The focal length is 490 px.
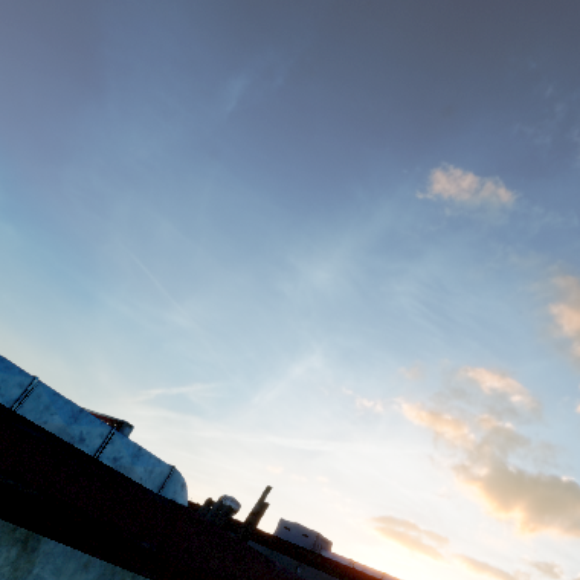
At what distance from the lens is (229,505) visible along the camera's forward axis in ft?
38.0

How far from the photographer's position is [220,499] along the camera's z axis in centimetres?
1306

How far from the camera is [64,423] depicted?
498cm

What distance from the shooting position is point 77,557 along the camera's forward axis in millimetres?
1846

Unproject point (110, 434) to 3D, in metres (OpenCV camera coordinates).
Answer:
(-1.81, 1.51, 5.33)

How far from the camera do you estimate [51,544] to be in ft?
5.83

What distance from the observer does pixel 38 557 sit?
175cm

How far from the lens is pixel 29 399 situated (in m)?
4.73

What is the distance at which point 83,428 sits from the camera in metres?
5.12

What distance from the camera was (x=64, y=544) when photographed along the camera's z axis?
1753 mm
